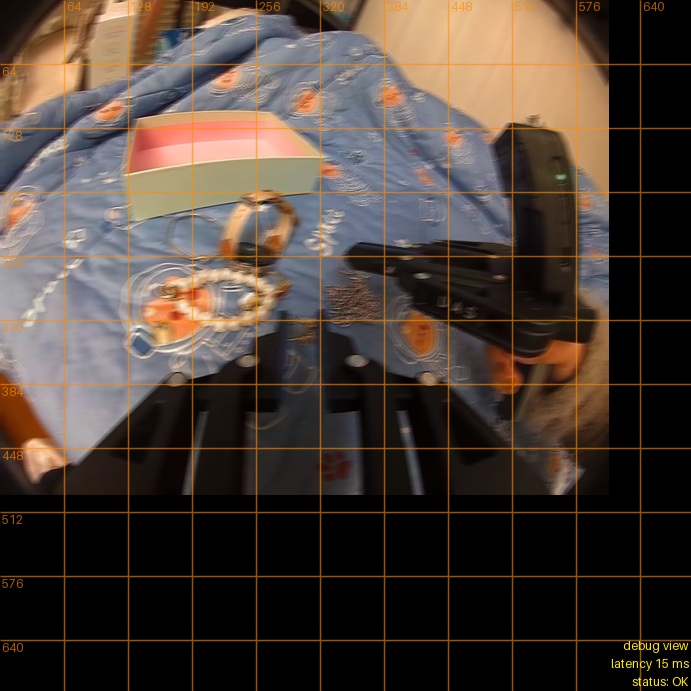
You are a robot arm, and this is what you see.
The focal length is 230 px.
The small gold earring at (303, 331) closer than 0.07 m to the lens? No.
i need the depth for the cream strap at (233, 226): Around 0.158 m.
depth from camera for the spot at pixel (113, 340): Around 0.100 m.
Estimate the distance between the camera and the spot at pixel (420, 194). Around 0.359 m.
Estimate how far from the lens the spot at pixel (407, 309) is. Around 0.202 m.
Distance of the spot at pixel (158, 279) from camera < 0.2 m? Yes.
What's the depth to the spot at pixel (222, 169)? Around 0.181 m.
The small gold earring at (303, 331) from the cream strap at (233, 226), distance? Around 0.088 m.
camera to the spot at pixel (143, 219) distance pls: Around 0.170 m.
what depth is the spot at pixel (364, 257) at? Around 0.162 m.
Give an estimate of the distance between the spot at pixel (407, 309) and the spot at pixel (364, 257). Around 0.084 m.
